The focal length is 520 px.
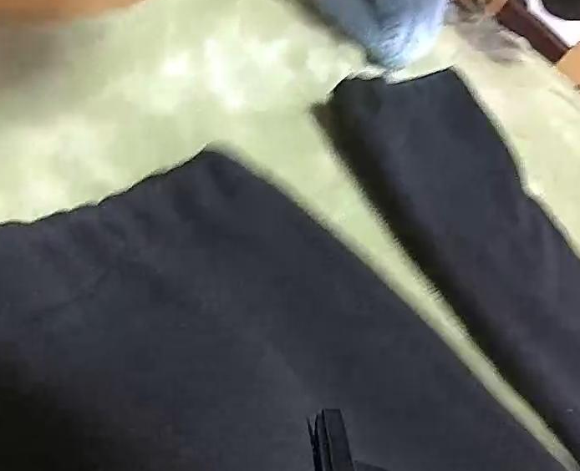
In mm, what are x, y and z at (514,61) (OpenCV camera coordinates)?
(407, -329, 849)

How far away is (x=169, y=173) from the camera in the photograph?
0.219 m

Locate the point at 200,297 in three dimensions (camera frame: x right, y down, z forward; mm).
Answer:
(-32, 22, 184)

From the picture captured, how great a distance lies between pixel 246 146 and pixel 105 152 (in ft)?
0.290

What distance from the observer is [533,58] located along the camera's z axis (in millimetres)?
914

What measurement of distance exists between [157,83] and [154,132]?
0.154 ft

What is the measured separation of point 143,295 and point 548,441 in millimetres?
254

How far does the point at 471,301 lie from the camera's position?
0.300m

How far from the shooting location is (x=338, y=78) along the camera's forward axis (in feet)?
1.368

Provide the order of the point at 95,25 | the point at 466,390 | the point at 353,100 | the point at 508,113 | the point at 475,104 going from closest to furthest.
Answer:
the point at 466,390 < the point at 95,25 < the point at 353,100 < the point at 475,104 < the point at 508,113

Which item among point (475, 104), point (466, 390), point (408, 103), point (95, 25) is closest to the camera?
point (466, 390)

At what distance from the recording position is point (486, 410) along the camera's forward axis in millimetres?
224

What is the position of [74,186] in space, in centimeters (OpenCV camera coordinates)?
(-9.3, -2.3, 21.0)

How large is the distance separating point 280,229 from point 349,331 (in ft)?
0.177

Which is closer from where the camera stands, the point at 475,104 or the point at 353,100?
the point at 353,100

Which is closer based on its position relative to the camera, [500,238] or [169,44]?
[169,44]

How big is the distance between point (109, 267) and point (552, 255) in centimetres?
38.5

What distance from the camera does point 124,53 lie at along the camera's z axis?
0.948 feet

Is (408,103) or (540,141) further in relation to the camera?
(540,141)

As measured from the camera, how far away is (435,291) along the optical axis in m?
0.307

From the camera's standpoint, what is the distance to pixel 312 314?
0.696 feet

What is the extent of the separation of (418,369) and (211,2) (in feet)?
1.029

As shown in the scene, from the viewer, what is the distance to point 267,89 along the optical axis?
0.351 meters
